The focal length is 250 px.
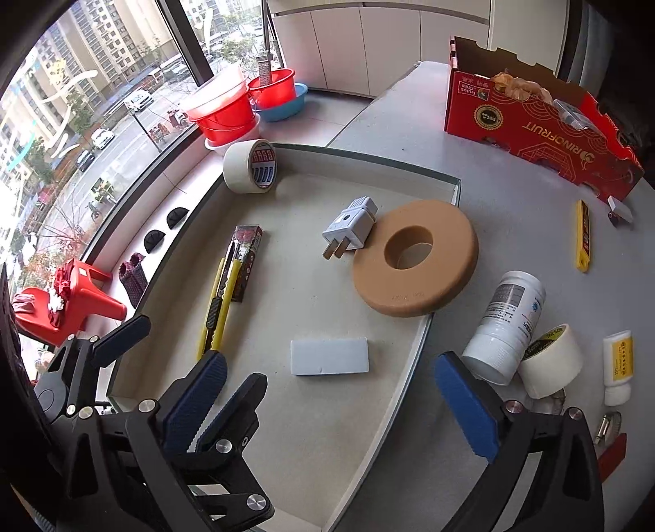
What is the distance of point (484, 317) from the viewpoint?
0.458 ft

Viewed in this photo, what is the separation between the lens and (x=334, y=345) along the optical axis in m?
0.16

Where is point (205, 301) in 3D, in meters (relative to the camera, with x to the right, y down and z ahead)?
(-0.104, 0.018, 0.193)

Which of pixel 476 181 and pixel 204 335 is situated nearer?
pixel 204 335

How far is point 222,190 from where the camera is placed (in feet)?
0.70

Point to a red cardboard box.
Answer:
(536, 119)

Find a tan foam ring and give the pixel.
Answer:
[416, 258]

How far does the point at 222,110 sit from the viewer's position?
2.908ft

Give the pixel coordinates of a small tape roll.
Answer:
(551,360)

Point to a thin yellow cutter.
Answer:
[583, 235]

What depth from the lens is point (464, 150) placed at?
9.00 inches

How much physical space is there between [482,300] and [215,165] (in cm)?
136.7

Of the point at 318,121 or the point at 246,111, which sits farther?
the point at 318,121

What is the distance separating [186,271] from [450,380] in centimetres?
22.0

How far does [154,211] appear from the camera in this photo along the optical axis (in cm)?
111.2

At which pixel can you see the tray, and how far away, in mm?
[426, 327], 132 mm

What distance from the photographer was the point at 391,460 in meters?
0.13

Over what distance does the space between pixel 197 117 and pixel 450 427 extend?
4.318 ft

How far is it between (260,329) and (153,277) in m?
0.10

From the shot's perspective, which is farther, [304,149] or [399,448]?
[304,149]

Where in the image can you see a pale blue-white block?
(330,356)

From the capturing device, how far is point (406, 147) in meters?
0.24

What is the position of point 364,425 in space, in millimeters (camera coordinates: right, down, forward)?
(22, 94, 142)
